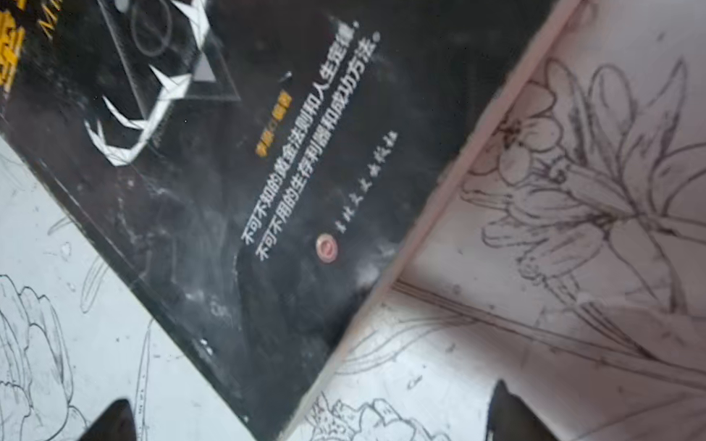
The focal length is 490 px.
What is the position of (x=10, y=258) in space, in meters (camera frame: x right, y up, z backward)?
(-0.152, -0.015, -0.209)

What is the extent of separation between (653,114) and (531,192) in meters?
0.027

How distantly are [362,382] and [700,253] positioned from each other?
3.28 inches

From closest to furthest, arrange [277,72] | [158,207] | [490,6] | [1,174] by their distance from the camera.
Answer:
1. [490,6]
2. [277,72]
3. [158,207]
4. [1,174]

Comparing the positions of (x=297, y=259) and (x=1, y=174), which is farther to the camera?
(x=1, y=174)

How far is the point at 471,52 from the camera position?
95 mm

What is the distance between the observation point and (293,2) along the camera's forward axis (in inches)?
4.32

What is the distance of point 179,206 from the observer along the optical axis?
0.139 metres

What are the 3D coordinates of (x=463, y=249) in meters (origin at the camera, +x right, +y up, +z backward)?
(0.026, -0.006, -0.122)

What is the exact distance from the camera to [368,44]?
0.104 metres

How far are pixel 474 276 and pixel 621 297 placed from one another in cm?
3.0

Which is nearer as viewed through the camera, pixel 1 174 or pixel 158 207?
pixel 158 207

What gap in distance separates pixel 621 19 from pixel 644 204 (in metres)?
0.035

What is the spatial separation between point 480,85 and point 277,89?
48 millimetres

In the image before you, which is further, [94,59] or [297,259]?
[94,59]

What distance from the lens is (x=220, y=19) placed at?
0.120 m

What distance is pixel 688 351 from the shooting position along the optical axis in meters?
0.108

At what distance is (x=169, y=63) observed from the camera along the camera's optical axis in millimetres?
131

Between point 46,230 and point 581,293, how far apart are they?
19.3cm

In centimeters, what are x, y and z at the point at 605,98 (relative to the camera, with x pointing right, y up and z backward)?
(5.2, 2.4, -10.4)

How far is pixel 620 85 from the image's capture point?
10.2cm

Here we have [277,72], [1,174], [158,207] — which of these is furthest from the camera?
[1,174]

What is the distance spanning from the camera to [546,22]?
0.290 feet
